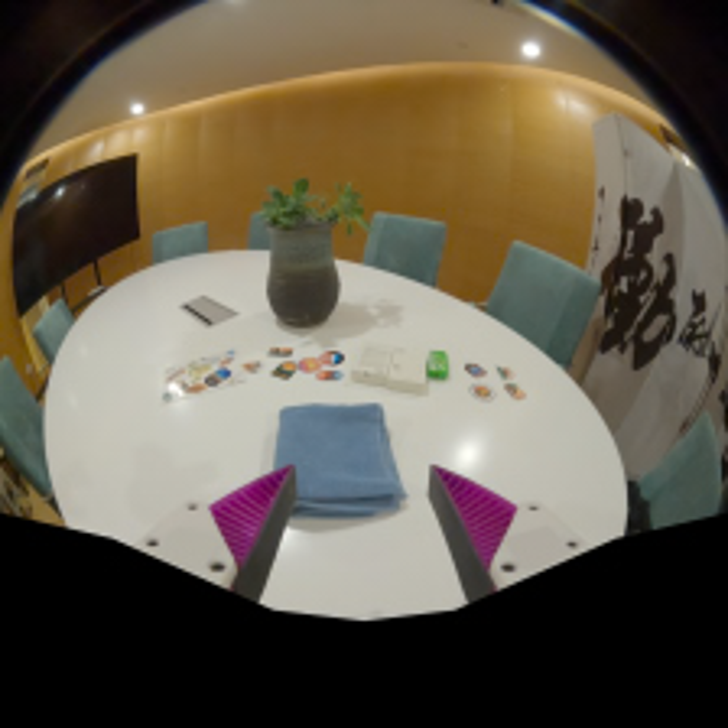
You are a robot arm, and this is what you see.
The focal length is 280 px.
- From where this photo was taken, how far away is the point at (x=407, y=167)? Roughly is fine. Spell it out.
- ninety-two inches
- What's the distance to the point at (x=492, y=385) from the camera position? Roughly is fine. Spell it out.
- twenty-three inches
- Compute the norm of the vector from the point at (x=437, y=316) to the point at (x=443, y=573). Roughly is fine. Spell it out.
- twenty-nine inches
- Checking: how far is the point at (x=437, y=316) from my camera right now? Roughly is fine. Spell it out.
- thirty-four inches
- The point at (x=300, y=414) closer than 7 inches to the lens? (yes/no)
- no
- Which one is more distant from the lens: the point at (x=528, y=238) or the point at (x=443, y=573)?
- the point at (x=528, y=238)
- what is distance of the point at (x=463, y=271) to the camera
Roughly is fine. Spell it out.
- one hundred one inches
